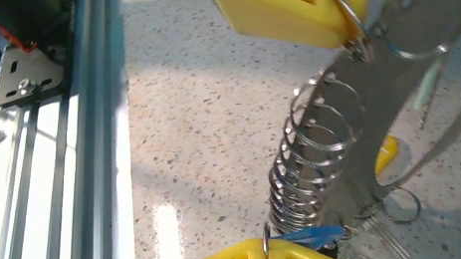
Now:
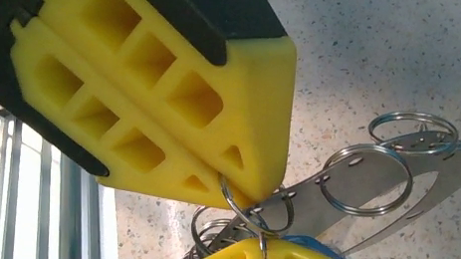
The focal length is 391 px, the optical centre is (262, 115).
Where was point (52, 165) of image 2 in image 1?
[67, 152]
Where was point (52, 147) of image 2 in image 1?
[67, 134]
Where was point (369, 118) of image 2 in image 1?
hidden
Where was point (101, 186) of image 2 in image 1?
[116, 168]
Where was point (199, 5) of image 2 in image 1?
moved
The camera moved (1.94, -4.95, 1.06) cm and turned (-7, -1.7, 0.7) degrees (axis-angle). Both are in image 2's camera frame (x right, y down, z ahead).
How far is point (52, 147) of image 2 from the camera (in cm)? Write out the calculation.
Match in image 1: (67, 134)
Lens distortion: small
Corrected for the turn = (67, 134) rotated by (7, 1.7, -0.7) degrees = (81, 89)
Shift in y = 89 - 147 = -58 px
Pixels from centre = 89 - 115 = -26 px
Depth = (focal length * move down - pixels from centre * move ahead) / shift = (391 * (-4.95) - (-26) * 1.06) / (-58) = (-1935.45 - (-27.56)) / (-58) = -1907.89 / (-58) = 32.9 cm
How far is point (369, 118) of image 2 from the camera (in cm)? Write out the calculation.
Match in image 1: hidden, so can't triangulate
Depth: about 26.7 cm
